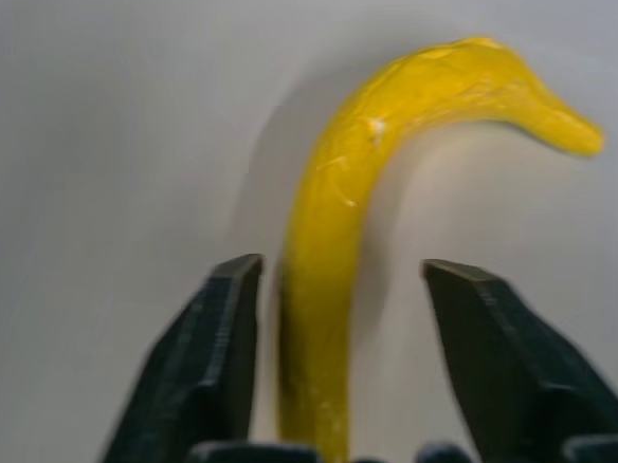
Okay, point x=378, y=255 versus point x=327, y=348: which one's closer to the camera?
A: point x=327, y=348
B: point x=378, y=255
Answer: A
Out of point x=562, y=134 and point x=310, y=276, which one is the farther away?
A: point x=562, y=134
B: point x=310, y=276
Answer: A
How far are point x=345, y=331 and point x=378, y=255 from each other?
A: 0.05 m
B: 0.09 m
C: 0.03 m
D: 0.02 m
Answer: C
